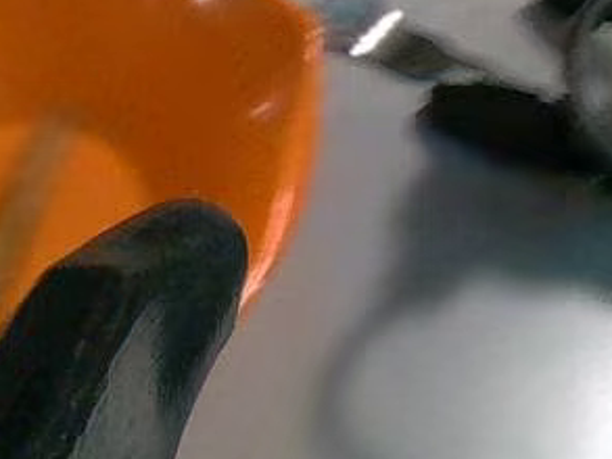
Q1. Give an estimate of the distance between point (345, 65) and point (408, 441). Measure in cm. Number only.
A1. 14

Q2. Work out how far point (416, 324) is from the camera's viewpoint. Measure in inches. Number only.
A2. 10

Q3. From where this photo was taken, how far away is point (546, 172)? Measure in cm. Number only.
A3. 27

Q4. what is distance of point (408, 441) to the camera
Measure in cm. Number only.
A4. 23

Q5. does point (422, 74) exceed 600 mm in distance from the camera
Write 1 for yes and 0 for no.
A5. 0

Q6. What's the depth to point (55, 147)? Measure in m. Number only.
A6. 0.28

